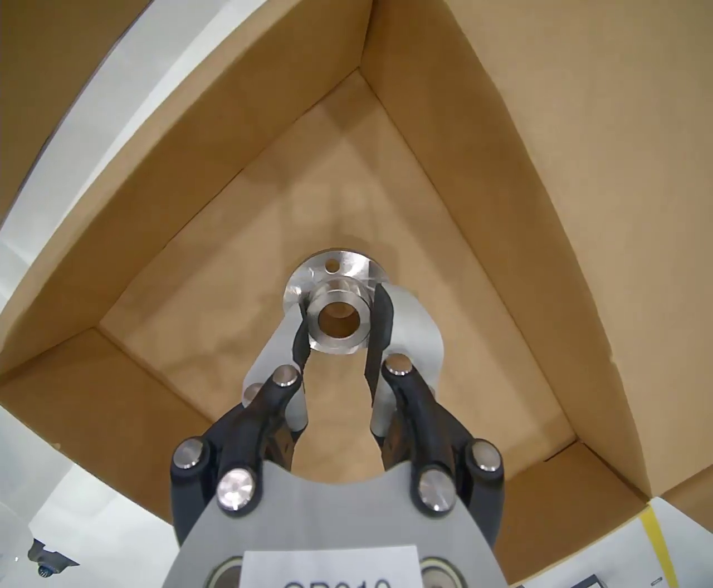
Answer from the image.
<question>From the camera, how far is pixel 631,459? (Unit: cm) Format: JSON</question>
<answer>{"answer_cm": 14.1}</answer>
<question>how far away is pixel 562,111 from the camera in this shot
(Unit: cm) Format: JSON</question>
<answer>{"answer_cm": 7.8}</answer>
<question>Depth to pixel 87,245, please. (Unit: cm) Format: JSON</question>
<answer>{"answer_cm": 9.0}</answer>
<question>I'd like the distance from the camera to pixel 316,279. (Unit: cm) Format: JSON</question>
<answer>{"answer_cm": 14.7}</answer>
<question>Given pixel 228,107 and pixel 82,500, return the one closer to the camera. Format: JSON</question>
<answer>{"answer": "pixel 228,107"}</answer>
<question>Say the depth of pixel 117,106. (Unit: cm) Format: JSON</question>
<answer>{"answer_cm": 13.2}</answer>
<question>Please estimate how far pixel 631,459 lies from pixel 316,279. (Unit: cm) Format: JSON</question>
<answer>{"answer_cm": 21.0}</answer>
